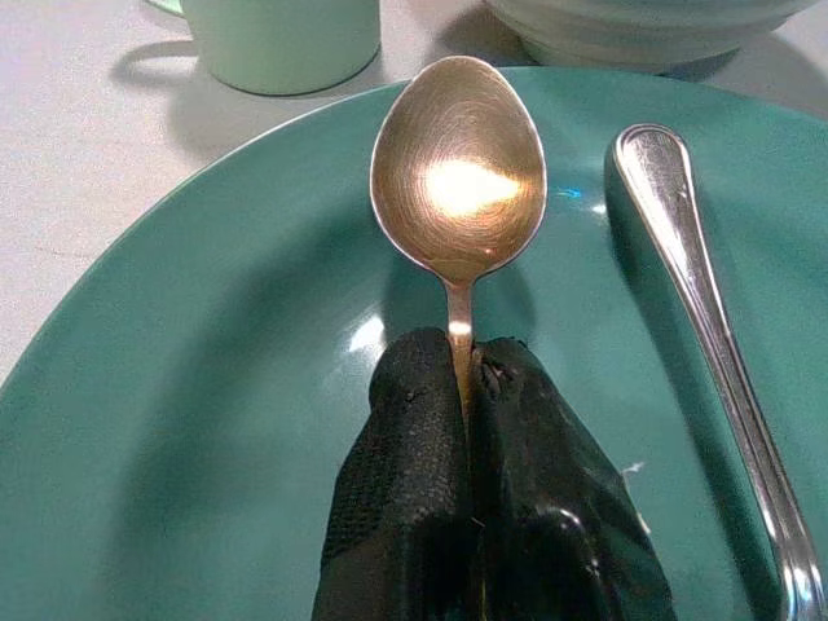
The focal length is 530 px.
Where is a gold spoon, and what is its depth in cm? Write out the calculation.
Position in the image: (456, 167)
Endpoints: (409, 257), (545, 197)
Apparent size = sqrt((545 - 409)^2 + (257 - 197)^2) = 149 px
Actual size ≈ 3.2 cm
Distance from the camera = focal length * actual size / apparent size = 530 * 3.2 / 149 = 11.4 cm
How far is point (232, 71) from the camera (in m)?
0.192
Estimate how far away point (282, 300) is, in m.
0.128
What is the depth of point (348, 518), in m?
0.062
